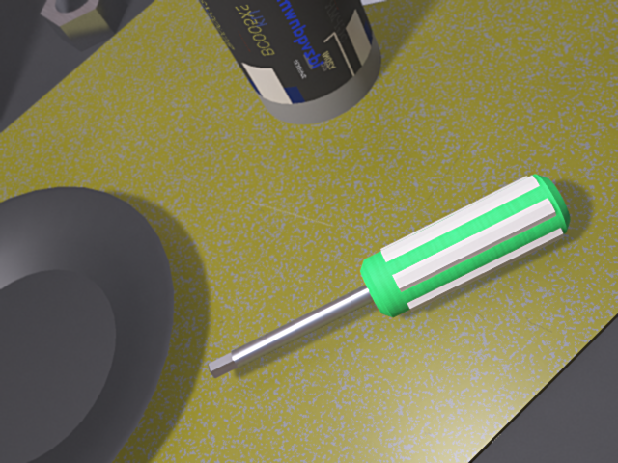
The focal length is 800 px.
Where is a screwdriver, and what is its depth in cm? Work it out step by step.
Location: (434, 260)
Endpoints: (211, 373), (562, 198)
Size in the image = sqrt((562 - 211)^2 + (373 - 198)^2) = 392 px
Real size: about 13.9 cm
Depth = focal length * real size / size in the image = 800 * 13.9 / 392 = 28.4 cm
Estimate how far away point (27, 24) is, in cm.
48.3
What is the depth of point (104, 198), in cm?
35.2
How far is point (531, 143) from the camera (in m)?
0.31
